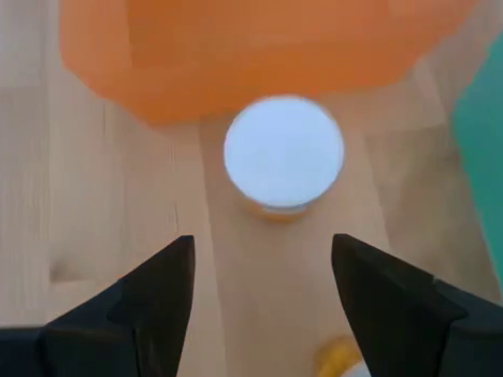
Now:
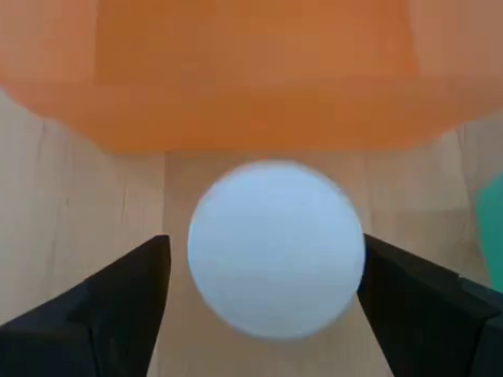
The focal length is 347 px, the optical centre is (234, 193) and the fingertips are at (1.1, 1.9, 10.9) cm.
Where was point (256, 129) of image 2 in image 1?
[264, 85]
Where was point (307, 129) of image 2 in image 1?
[304, 78]
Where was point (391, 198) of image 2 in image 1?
[382, 123]
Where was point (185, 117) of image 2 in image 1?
[210, 85]
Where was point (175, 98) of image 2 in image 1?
[202, 69]
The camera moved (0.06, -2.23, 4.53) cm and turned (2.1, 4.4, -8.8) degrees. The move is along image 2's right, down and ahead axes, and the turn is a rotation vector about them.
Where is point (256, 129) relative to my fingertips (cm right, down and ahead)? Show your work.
Match in image 1: (264, 85)
Lens distortion: small
With the camera's turn undone = (264, 85) rotated by (-2.1, -4.4, 8.8) degrees = (252, 103)
Parallax in y = 103 − 129 = -26 px
Pixels from centre = 103 − 193 = -90 px
Depth = (focal length × move down − pixels from centre × move ahead) / parallax = (347 × (-2.23) − (-90) × 4.53) / (-26) = (-773.81 − (-407.7)) / (-26) = -366.11 / (-26) = 14.1 cm
Right of the camera = (x − centre x) × depth / focal length = (256 − 234) × 14.1 / 347 = 0.9 cm
Down from the camera = (y − centre y) × depth / focal length = (129 − 193) × 14.1 / 347 = -2.6 cm
Offset = (right, down, depth) − fingertips = (0.9, -2.6, 14.1) − (1.1, 1.9, 10.9) = (-0.2, -4.5, 3.2) cm
Is that point where the fingertips would close? no
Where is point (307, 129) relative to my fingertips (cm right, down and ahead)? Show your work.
Match in image 1: (304, 78)
Lens distortion: small
With the camera's turn undone = (304, 78) rotated by (-2.1, -4.4, 8.8) degrees = (291, 103)
Parallax in y = 103 − 129 = -26 px
Pixels from centre = 103 − 193 = -90 px
Depth = (focal length × move down − pixels from centre × move ahead) / parallax = (347 × (-2.23) − (-90) × 4.53) / (-26) = (-773.81 − (-407.7)) / (-26) = -366.11 / (-26) = 14.1 cm
Right of the camera = (x − centre x) × depth / focal length = (307 − 234) × 14.1 / 347 = 3.0 cm
Down from the camera = (y − centre y) × depth / focal length = (129 − 193) × 14.1 / 347 = -2.6 cm
Offset = (right, down, depth) − fingertips = (3.0, -2.6, 14.1) − (1.1, 1.9, 10.9) = (1.9, -4.5, 3.2) cm
Is that point where the fingertips would close? no
